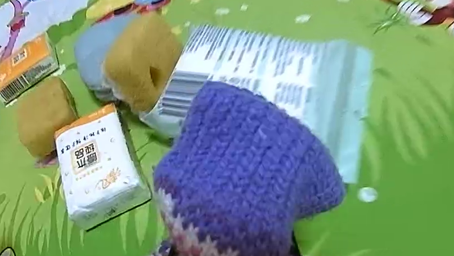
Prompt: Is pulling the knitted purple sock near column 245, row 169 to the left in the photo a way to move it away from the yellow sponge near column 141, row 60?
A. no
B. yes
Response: A. no

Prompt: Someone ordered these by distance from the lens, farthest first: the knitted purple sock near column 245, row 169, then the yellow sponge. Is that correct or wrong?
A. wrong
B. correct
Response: A. wrong

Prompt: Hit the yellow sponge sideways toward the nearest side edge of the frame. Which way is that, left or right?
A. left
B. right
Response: A. left

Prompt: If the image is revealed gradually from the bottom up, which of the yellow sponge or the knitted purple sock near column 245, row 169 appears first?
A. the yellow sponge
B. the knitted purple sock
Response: B. the knitted purple sock

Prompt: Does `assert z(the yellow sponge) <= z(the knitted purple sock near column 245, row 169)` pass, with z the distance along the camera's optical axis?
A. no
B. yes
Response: A. no

